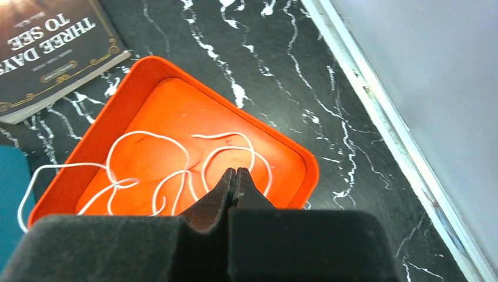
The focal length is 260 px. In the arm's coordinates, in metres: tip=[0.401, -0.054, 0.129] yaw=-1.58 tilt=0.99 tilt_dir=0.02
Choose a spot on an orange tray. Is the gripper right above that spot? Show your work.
Orange tray: pixel (163, 104)
Where the gripper would land: (245, 174)
Error right in the image: about -0.087 m
Error up in the image: about 0.073 m
Image right, in the arm's axes = (cos(yaw), sin(yaw)) = (cos(-1.58), sin(-1.58)) = (-0.009, -1.000)
Image up, in the arm's axes = (-sin(yaw), cos(yaw)) = (1.000, -0.009)
Move = error right * image right + error up * image up = -0.087 * (-0.009, -1.000) + 0.073 * (1.000, -0.009) = (0.074, 0.086) m
Goal = tip + move = (0.401, -0.054) + (0.074, 0.086) = (0.475, 0.032) m
Distance to move = sqrt(0.074^2 + 0.086^2) = 0.113 m
Lined up (within 0.02 m)? 0.113 >= 0.02, so no
